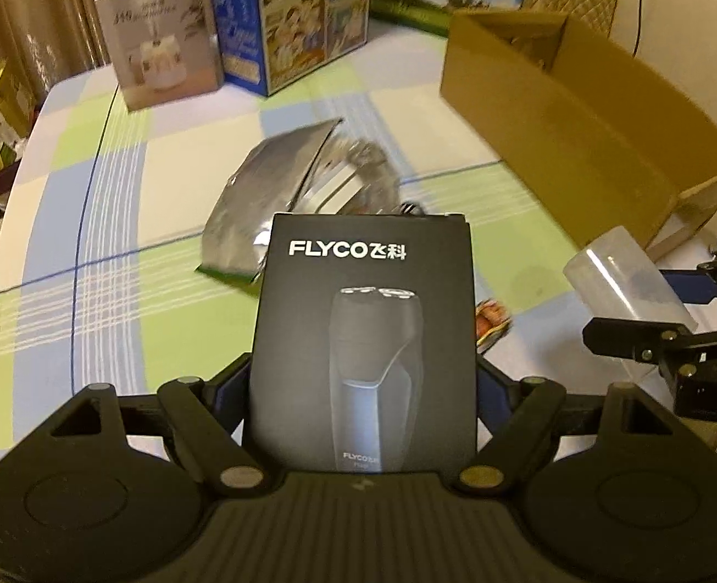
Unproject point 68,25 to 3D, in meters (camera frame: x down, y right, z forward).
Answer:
(-0.962, -1.091, 0.992)

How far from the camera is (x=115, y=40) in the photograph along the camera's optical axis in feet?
1.225

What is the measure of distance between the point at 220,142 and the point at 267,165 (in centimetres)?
13.6

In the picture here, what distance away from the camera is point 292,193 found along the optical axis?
1.085ft

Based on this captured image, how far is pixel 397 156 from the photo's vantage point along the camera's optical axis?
435 millimetres

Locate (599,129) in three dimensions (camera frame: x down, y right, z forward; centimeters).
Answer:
(-13.3, 20.4, 28.3)

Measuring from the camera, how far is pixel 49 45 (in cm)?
100.5

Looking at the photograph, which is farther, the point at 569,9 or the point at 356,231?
the point at 569,9

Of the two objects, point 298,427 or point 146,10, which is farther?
point 146,10

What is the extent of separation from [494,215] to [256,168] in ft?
0.774

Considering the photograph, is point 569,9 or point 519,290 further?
point 569,9

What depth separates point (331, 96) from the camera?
49.4 centimetres

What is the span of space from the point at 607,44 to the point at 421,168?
337mm

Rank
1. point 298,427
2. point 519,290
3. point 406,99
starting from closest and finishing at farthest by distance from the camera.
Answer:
point 298,427 → point 519,290 → point 406,99

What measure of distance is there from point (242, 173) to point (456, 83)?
0.294 meters

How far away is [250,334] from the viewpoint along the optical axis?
0.318m

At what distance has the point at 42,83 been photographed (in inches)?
43.23

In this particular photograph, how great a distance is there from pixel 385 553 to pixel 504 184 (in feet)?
1.416

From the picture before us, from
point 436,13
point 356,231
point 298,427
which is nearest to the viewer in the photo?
point 298,427

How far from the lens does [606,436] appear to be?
0.218ft

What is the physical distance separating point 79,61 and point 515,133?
5.341ft

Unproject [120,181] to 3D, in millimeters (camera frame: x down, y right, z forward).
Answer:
(-122, -276, 404)

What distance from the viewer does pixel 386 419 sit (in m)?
0.127
